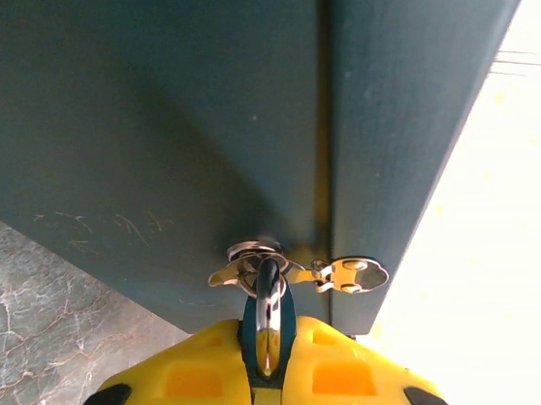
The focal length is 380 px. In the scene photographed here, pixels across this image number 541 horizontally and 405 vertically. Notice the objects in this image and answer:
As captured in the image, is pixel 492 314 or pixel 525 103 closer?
pixel 492 314

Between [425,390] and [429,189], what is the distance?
1.30 inches

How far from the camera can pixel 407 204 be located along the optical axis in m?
0.065

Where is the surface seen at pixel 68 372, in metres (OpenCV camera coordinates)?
(-0.080, 0.068, 0.148)

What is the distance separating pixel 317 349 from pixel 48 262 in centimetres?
10.0

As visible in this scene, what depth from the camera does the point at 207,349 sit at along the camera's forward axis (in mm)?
77

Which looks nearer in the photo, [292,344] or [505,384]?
[292,344]

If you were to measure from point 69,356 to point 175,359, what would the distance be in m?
0.101

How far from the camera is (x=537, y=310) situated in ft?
1.880

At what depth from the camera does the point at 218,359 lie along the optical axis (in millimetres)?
72

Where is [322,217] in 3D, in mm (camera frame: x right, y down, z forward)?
(10, 3, 72)

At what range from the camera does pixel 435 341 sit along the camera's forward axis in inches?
23.20

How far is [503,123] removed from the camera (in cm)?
64.5

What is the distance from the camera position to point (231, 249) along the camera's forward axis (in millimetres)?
88

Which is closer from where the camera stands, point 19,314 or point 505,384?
point 19,314

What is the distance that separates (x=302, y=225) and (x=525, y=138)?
27.60 inches

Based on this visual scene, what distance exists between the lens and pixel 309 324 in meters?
0.082

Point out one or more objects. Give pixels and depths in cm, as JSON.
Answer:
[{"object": "small blue padlock", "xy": [269, 319], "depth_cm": 7.1}]
